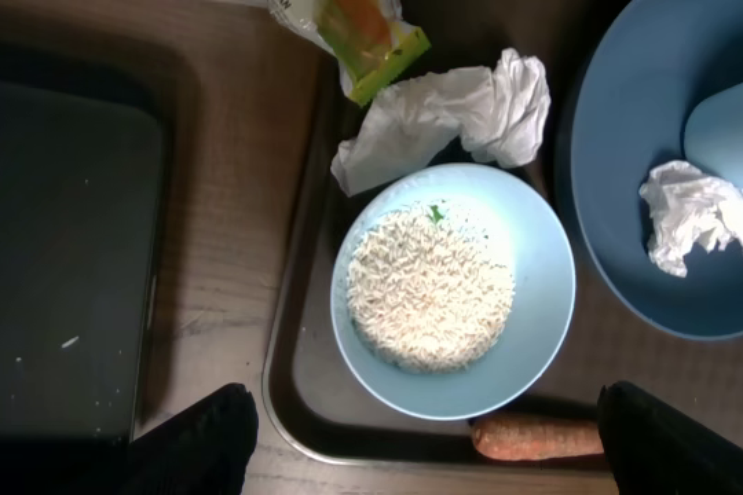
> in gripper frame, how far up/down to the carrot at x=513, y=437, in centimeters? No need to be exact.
Down by 13 cm
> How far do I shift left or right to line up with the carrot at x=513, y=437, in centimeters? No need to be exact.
Right by 5 cm
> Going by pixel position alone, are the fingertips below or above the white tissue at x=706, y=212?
Below
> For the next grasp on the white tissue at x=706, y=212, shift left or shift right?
Right
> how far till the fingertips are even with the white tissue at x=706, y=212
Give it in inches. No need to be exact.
7 in
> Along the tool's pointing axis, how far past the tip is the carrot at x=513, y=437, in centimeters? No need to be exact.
11 cm
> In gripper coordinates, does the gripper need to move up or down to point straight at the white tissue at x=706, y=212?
Down
